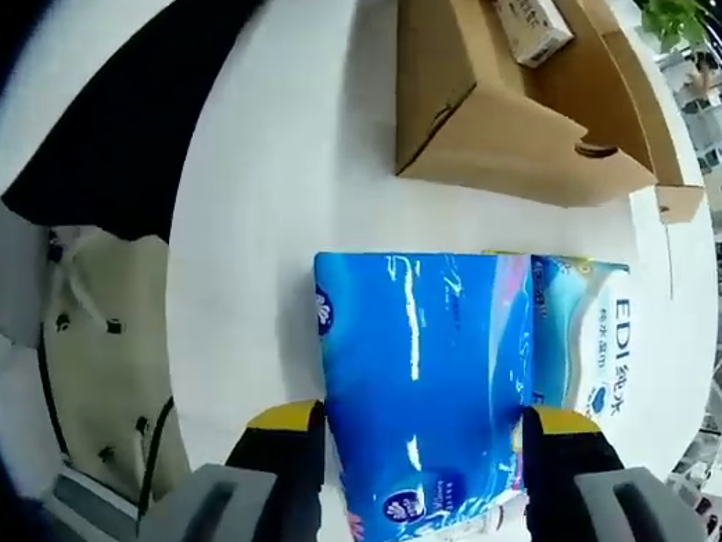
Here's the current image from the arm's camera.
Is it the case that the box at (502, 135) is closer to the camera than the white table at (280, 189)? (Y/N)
Y
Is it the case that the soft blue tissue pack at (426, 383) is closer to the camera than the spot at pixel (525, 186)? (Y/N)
Y
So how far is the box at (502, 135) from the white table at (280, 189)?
0.116m
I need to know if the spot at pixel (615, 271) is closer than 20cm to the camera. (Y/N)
Y
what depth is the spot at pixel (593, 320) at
0.113m
